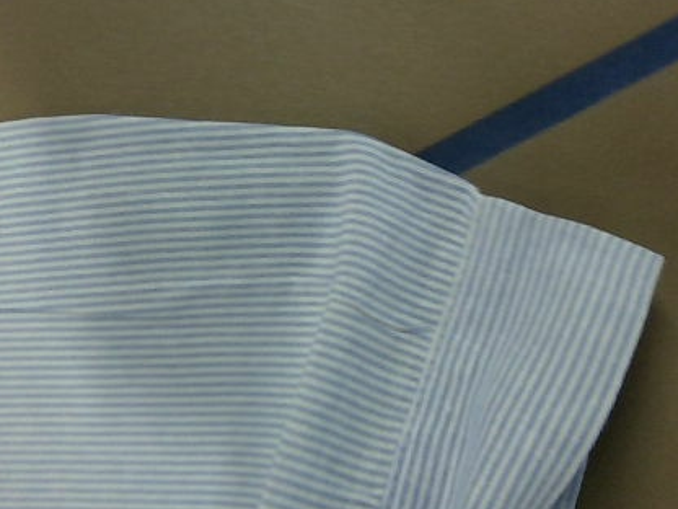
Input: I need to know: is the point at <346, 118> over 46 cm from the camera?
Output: no
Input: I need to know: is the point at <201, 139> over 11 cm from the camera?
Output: yes
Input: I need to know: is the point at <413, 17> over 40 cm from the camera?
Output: no
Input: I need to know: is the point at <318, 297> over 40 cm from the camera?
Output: no
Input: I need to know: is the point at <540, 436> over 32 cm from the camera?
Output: no
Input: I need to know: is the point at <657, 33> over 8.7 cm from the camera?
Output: yes
